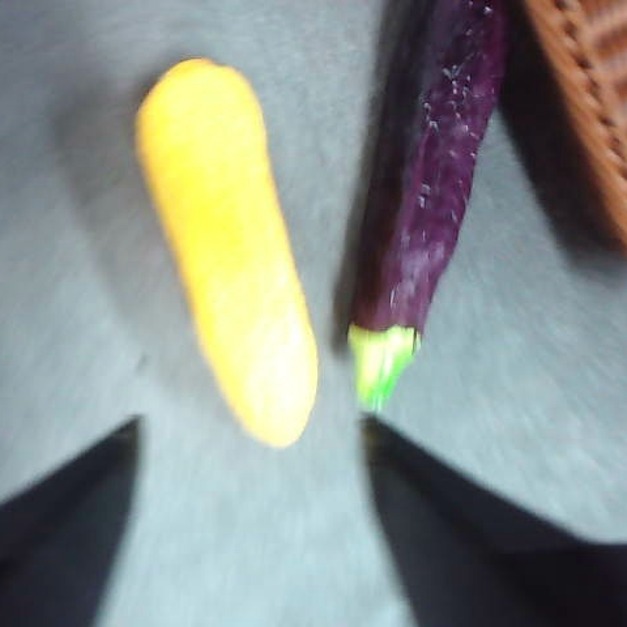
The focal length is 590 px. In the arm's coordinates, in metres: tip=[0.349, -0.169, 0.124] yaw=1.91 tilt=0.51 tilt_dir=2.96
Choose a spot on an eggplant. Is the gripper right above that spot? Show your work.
Eggplant: pixel (435, 111)
Going straight down, the gripper lands at: (182, 402)
Error right in the picture ≈ 0.094 m
Error up in the picture ≈ 0.114 m
Picture right, in the arm's axes = (cos(yaw), sin(yaw)) = (cos(1.91), sin(1.91)) = (-0.333, 0.943)
Picture up, in the arm's axes = (-sin(yaw), cos(yaw)) = (-0.943, -0.333)
Move = error right × picture right + error up × picture up = 0.094 × (-0.333, 0.943) + 0.114 × (-0.943, -0.333) = (-0.139, 0.051) m
Target = tip + move = (0.349, -0.169) + (-0.139, 0.051) = (0.210, -0.118) m
Length of the move = √((-0.139)² + 0.051²) = 0.148 m
Lined up (within 0.02 m)? 0.148 ≥ 0.02, so no
